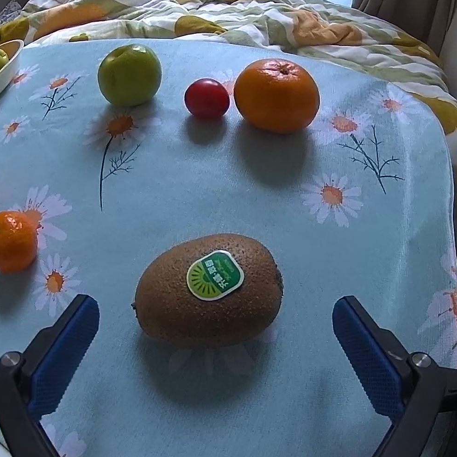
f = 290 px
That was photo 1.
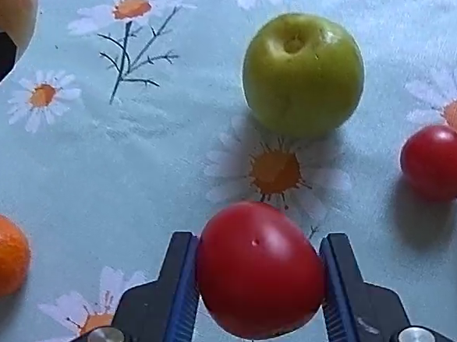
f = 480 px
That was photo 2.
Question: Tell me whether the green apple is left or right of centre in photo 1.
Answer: left

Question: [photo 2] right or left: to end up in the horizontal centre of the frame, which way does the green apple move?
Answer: left

